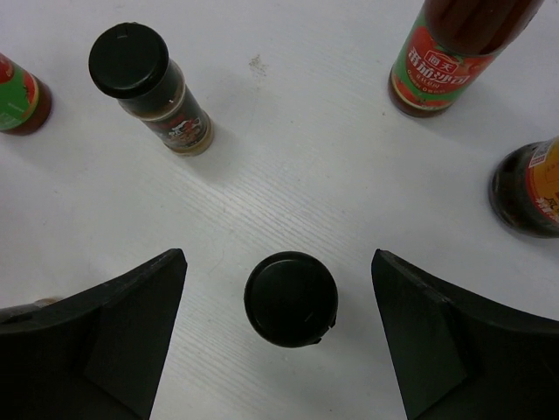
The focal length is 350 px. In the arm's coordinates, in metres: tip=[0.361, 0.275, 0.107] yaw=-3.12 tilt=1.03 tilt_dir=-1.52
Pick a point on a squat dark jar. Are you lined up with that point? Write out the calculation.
Squat dark jar: at (528, 187)
Spot straight below the gripper: (276, 256)
Error right in the image ≈ 0.150 m
Error up in the image ≈ 0.043 m
Image right, in the arm's axes = (cos(yaw), sin(yaw)) = (cos(-3.12), sin(-3.12)) = (-1.000, -0.022)
Image up, in the arm's axes = (-sin(yaw), cos(yaw)) = (0.022, -1.000)
Move = error right · image right + error up · image up = 0.150 · (-1.000, -0.022) + 0.043 · (0.022, -1.000) = (-0.149, -0.046) m
Target = tip + move = (0.361, 0.275) + (-0.149, -0.046) = (0.212, 0.229) m
Distance to move = √((-0.149)² + (-0.046)²) = 0.156 m
Lined up (within 0.02 m)? 0.156 ≥ 0.02, so no
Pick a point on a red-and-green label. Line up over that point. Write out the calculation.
Red-and-green label: at (454, 61)
Spot straight below the gripper: (276, 256)
Error right in the image ≈ 0.097 m
Error up in the image ≈ 0.108 m
Image right, in the arm's axes = (cos(yaw), sin(yaw)) = (cos(-3.12), sin(-3.12)) = (-1.000, -0.022)
Image up, in the arm's axes = (-sin(yaw), cos(yaw)) = (0.022, -1.000)
Move = error right · image right + error up · image up = 0.097 · (-1.000, -0.022) + 0.108 · (0.022, -1.000) = (-0.095, -0.110) m
Target = tip + move = (0.361, 0.275) + (-0.095, -0.110) = (0.266, 0.165) m
Distance to move = √((-0.095)² + (-0.110)²) = 0.145 m
Already lined up (within 0.02 m)? 0.145 ≥ 0.02, so no
